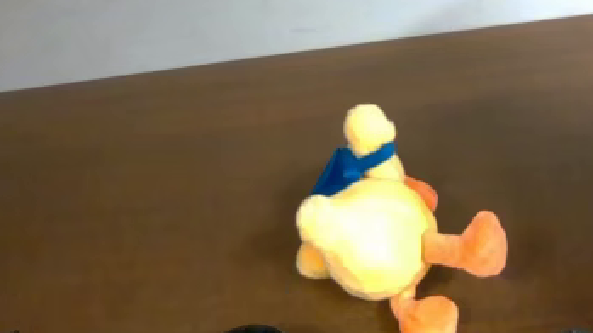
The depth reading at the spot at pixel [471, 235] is 276 mm.
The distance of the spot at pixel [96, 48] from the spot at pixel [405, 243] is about 481 mm.
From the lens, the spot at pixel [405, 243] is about 287 mm away.
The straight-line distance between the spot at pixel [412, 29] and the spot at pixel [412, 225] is 367 mm.
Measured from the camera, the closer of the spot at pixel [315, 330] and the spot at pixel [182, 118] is the spot at pixel [315, 330].
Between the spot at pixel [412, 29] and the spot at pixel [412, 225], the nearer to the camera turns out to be the spot at pixel [412, 225].
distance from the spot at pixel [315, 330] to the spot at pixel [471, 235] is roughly 100 mm
